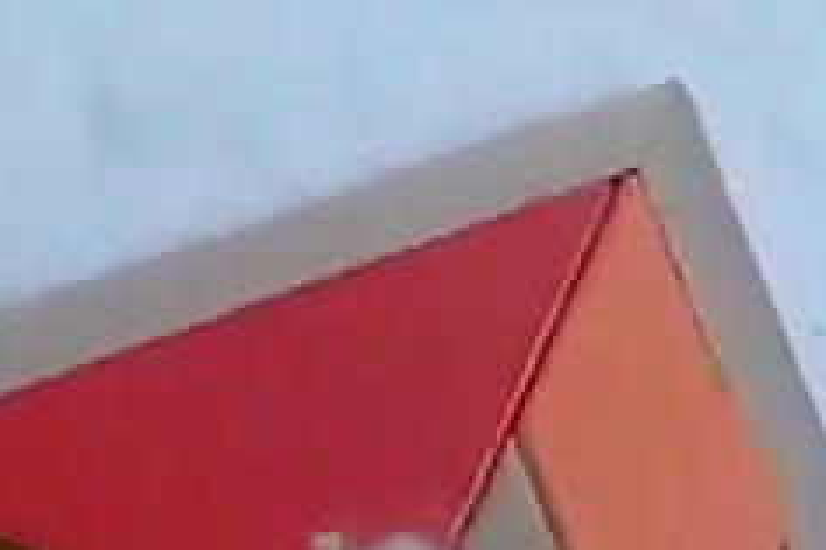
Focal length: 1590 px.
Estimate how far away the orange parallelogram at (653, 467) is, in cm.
18.6
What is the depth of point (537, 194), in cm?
18.3
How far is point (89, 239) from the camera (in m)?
0.181
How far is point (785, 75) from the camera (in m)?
0.190
